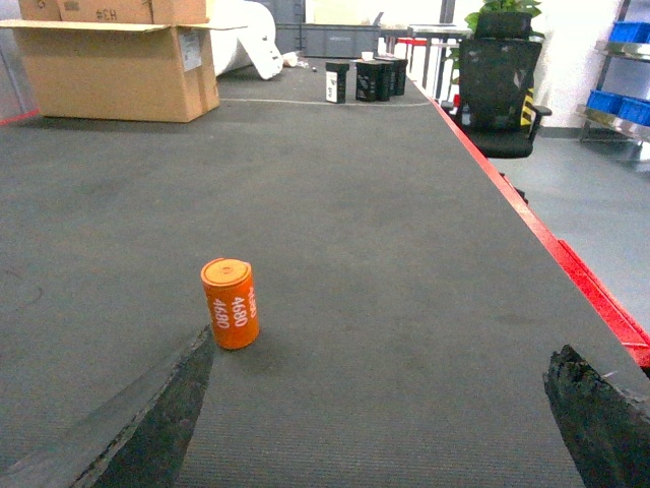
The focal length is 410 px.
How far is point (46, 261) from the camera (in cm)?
53.5
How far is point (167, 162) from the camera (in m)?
0.882
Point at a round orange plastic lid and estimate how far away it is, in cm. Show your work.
Pixel: (221, 271)
Endpoints: (202, 272), (248, 272)
Apparent span = 248 - 202 = 46 px
Actual span ≈ 4.2 cm
Distance = focal length · actual span / apparent span = 410 · 4.2 / 46 = 37.4 cm
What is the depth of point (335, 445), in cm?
32.1
